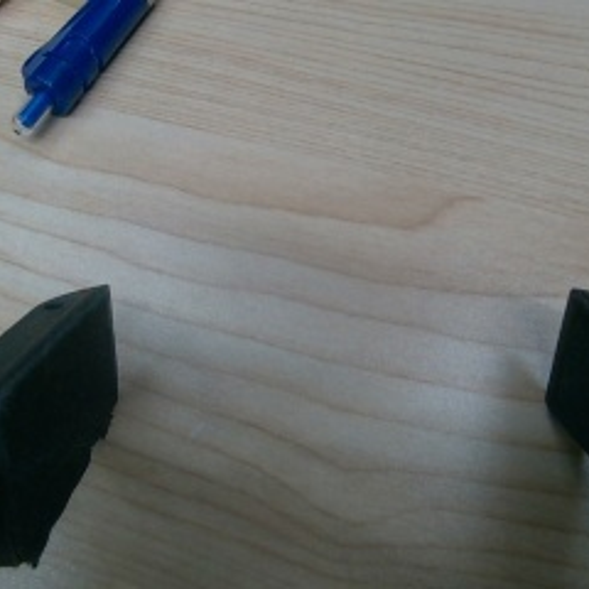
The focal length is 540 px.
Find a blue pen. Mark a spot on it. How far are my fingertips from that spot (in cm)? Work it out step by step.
Where the fingertips would meet: at (321, 325), depth ~ 11.2 cm
Blue pen: at (65, 67), depth ~ 12.9 cm
Ahead = object depth - fingertip depth = 12.9 - 11.2 = 1.7 cm
Right of the fingertips ~ -6.1 cm
Down from the fingertips ~ -6.2 cm
Distance = sqrt(ahead**2 + right**2 + down**2) = sqrt(1.7**2 + (-6.1)**2 + (-6.2)**2) = 8.9 cm
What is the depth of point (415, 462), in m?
0.099
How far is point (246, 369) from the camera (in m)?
0.106
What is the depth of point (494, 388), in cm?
10.4
